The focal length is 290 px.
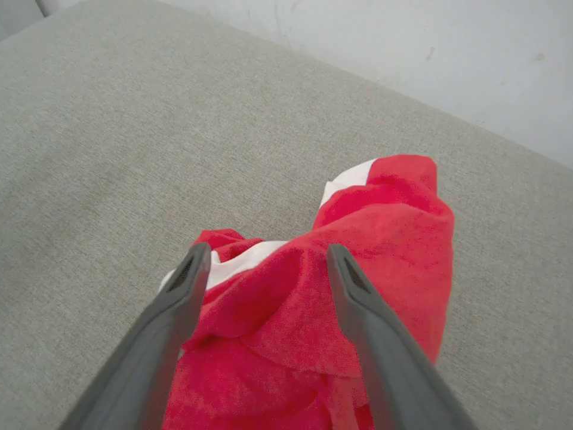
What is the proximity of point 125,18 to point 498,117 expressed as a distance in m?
0.569

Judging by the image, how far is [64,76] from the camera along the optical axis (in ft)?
1.012

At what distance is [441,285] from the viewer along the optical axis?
131mm

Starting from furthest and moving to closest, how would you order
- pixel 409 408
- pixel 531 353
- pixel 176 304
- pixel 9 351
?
pixel 531 353, pixel 9 351, pixel 176 304, pixel 409 408

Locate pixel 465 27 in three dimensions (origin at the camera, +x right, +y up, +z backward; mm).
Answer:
(235, 247, -390)

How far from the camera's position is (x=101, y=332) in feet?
0.604

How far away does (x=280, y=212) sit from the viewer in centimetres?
23.2

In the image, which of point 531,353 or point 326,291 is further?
point 531,353

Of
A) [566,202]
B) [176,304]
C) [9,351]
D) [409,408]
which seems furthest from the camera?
[566,202]

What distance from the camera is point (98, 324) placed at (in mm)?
186

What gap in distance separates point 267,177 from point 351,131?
0.356ft

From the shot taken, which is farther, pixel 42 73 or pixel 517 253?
pixel 42 73

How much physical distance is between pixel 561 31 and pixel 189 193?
462mm

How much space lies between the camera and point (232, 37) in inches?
15.58

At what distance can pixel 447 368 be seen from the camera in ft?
0.622

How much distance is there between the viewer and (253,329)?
0.122 metres

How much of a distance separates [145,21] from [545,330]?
558 millimetres

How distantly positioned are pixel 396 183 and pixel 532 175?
23.0 centimetres

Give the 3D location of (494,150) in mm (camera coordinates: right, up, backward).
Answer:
(224, 70, -327)

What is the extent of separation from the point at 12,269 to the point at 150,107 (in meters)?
0.183

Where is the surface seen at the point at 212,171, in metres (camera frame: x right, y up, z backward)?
(-0.063, 0.037, -0.247)

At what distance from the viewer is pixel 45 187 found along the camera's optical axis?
0.753ft

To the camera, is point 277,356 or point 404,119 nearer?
point 277,356
